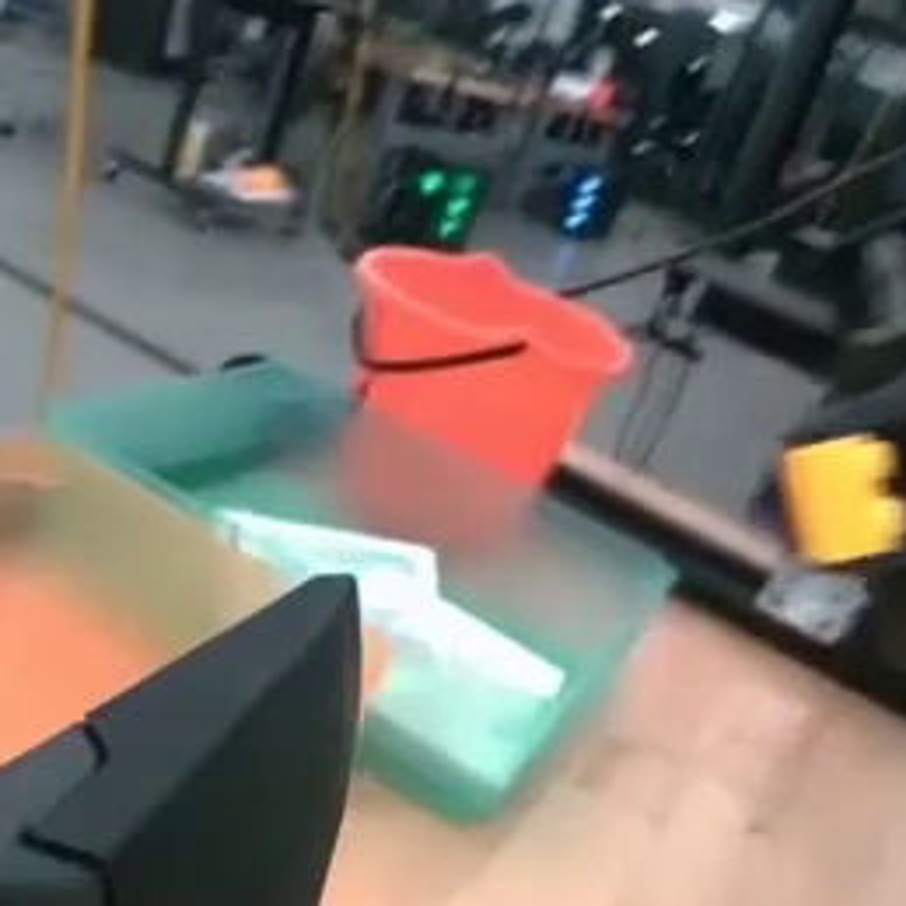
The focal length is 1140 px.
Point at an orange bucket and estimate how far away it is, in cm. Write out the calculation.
Location: (487, 358)
Opposite edges: (366, 299), (585, 409)
Apparent size = √((585 − 366)² + (409 − 299)²) = 245 px
Actual size ≈ 13.0 cm
Distance from the camera = focal length × actual size ÷ apparent size = 1140 × 13.0 ÷ 245 = 60.5 cm
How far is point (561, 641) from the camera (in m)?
0.58
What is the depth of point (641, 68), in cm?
497.2
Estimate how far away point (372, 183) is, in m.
4.63
